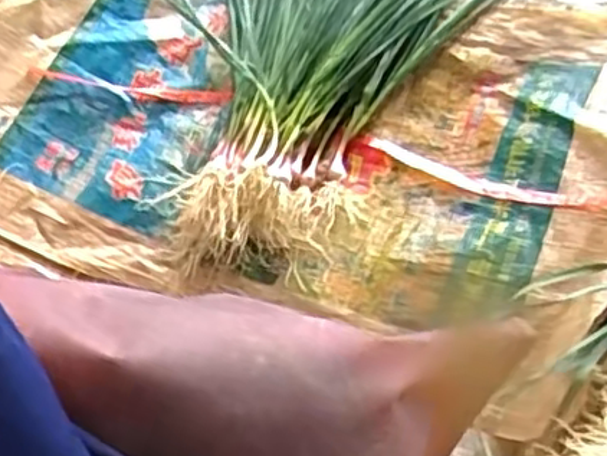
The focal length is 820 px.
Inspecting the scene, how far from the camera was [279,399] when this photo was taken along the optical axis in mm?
349

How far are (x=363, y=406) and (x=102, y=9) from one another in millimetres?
696

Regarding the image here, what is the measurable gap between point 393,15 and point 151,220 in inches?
14.04

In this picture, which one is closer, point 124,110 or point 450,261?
point 450,261

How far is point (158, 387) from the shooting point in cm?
34.9

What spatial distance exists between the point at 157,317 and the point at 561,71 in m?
0.604

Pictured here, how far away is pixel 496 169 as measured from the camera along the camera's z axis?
81.2cm

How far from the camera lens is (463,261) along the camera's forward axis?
764 millimetres

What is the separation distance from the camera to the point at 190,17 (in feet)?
3.005

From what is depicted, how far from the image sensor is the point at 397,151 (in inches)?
33.72

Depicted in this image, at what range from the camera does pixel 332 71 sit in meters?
0.876

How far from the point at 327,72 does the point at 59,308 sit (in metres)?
0.545

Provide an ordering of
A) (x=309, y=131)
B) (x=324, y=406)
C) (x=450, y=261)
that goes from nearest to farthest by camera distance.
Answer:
(x=324, y=406) < (x=450, y=261) < (x=309, y=131)

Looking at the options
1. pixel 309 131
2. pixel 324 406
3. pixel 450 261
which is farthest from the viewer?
pixel 309 131

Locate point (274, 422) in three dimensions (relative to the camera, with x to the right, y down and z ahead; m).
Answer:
(-0.013, 0.081, 0.347)

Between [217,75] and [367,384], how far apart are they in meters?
0.618

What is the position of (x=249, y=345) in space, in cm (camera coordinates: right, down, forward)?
(-2.4, 5.2, 36.2)

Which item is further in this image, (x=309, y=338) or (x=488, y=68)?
(x=488, y=68)

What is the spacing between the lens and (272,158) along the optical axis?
0.810 m

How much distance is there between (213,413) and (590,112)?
57.8 centimetres

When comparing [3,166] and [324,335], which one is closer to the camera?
[324,335]

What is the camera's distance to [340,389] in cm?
35.1

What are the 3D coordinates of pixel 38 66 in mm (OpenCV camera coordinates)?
(-291, -177, 867)
